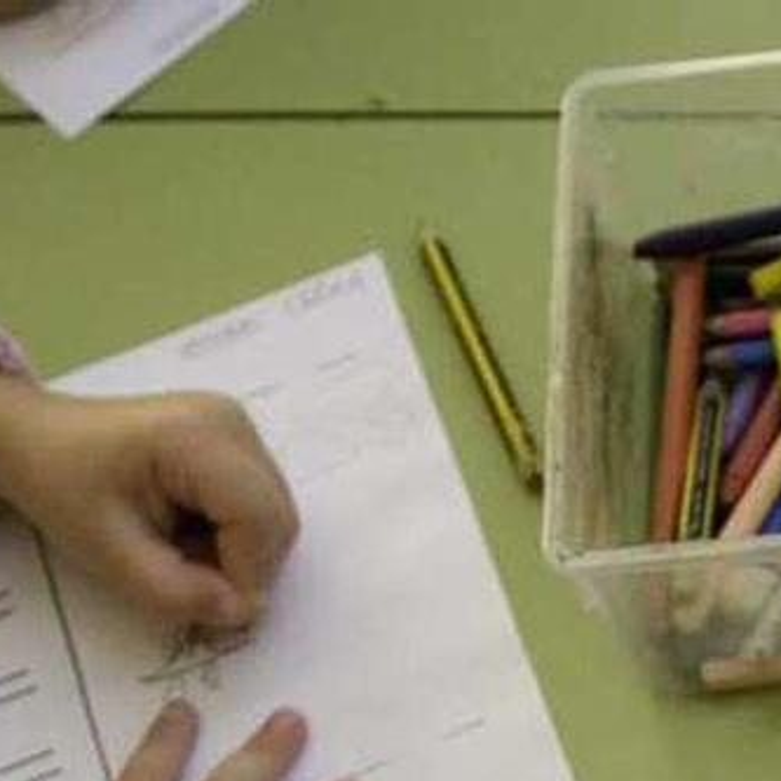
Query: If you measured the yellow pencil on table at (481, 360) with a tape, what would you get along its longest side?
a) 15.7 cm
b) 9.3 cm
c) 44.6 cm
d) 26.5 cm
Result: b
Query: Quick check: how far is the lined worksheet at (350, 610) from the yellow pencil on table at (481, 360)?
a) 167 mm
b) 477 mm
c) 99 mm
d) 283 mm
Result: c
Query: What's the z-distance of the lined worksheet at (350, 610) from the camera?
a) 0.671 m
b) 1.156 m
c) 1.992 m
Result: b
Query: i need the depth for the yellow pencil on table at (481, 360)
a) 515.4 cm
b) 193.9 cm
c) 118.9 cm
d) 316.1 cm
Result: c
